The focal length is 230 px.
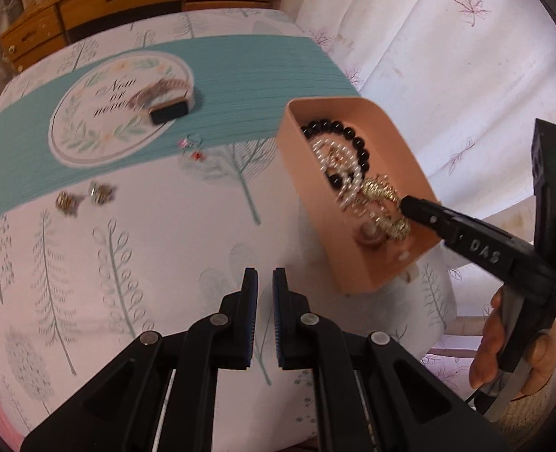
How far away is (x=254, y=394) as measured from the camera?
0.504 feet

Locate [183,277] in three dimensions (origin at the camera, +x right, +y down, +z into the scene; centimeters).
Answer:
(-7.4, 4.2, 16.8)

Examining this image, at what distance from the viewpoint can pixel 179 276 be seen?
0.168m

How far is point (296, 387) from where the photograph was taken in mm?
163

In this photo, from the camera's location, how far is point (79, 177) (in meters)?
0.162

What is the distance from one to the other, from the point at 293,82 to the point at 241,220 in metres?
0.204

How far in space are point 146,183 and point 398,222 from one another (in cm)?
25.3

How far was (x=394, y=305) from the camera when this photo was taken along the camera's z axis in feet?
0.676

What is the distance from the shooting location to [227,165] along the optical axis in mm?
204

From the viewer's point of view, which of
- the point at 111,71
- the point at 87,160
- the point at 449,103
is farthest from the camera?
the point at 449,103

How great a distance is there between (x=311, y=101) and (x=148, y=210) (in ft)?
0.597

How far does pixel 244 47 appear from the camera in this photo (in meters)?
0.265

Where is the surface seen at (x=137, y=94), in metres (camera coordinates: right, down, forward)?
(-0.152, -0.142, 0.184)

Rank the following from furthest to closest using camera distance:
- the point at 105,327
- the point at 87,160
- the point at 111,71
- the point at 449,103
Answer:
1. the point at 449,103
2. the point at 111,71
3. the point at 87,160
4. the point at 105,327

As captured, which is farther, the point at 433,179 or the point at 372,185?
the point at 433,179

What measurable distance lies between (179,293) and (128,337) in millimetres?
62

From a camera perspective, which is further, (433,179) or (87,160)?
(433,179)

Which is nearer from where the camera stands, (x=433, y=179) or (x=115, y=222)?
(x=115, y=222)

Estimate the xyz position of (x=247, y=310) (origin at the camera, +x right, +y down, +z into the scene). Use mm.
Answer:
(-12, 34, 88)

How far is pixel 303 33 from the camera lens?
1.041ft

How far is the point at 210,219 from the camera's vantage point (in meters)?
0.186

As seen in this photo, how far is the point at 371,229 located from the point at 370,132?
0.128 metres

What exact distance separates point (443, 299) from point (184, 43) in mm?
509
